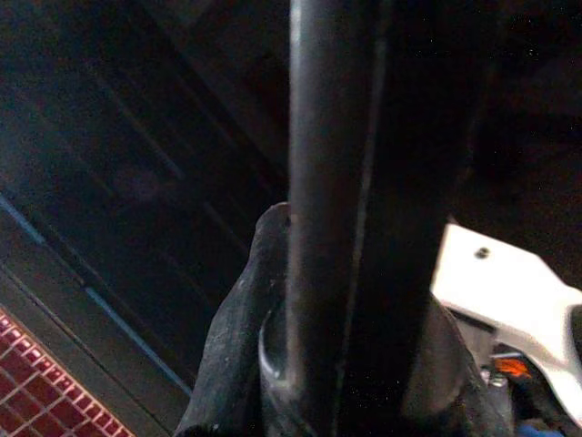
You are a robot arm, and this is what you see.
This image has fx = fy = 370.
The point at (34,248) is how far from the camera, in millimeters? 605 mm
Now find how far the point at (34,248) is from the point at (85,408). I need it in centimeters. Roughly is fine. 27 cm
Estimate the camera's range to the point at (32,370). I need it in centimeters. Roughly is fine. 54 cm
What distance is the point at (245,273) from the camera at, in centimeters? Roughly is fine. 7 cm
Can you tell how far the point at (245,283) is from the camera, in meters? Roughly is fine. 0.07 m
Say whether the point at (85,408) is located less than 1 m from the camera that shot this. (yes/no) yes
